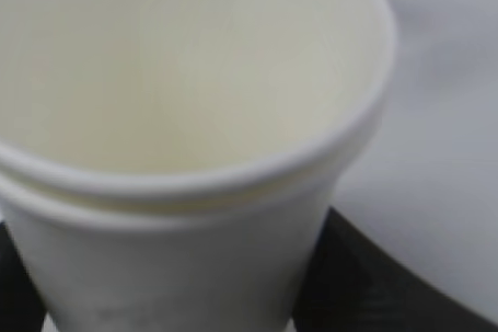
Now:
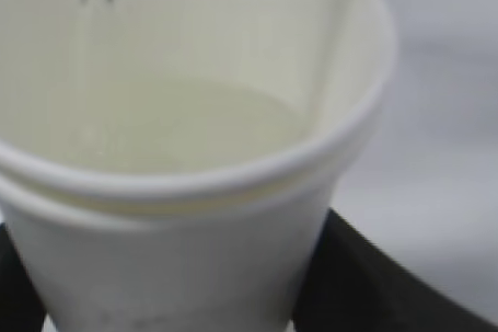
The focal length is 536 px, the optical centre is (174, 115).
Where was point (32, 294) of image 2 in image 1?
on the gripper
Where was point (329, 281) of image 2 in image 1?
on the gripper
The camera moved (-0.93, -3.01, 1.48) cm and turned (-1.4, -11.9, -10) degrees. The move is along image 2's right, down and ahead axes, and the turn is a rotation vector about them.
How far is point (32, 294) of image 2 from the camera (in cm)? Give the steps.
In image 1: it moves with the camera, so can't triangulate
Depth ≈ 10.0 cm
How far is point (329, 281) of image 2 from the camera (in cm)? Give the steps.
In image 1: it moves with the camera, so can't triangulate
Depth ≈ 9.3 cm
